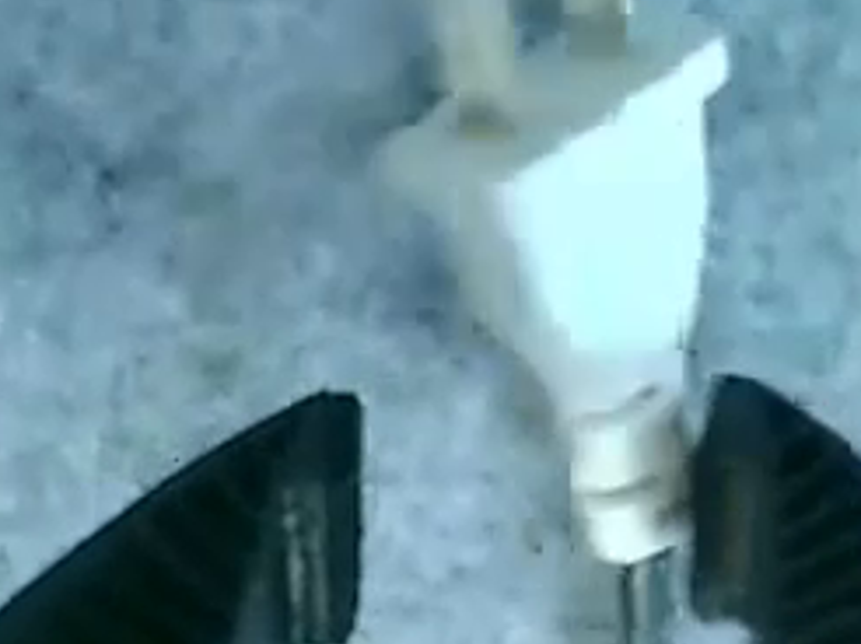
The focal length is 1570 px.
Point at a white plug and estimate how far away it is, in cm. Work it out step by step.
Pixel: (554, 169)
Endpoints: (400, 190), (704, 216)
Size in the image = √((704 - 400)² + (216 - 190)²) = 305 px
True size ≈ 2.3 cm
Depth = focal length · true size / size in the image = 1570 · 2.3 / 305 = 11.8 cm
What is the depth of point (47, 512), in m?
0.14
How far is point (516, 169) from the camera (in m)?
0.11
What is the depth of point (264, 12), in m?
0.12
